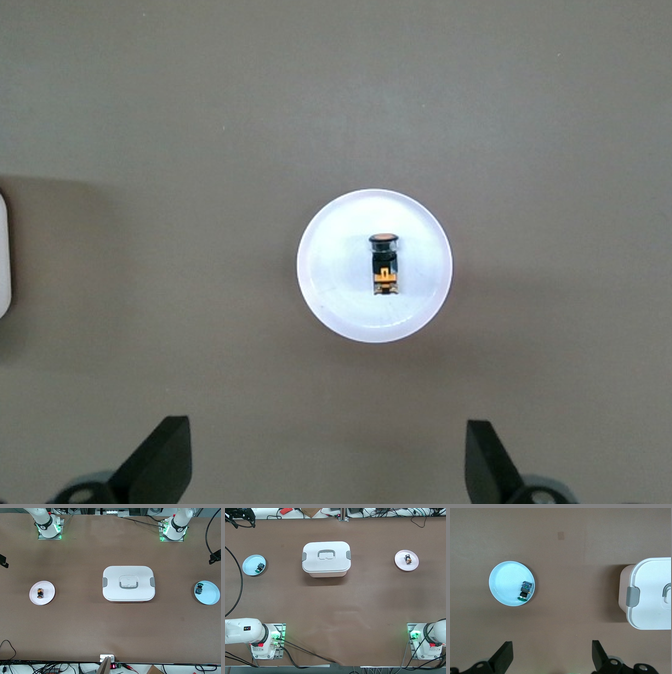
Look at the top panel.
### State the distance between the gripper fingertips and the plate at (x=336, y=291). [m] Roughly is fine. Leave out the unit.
0.42

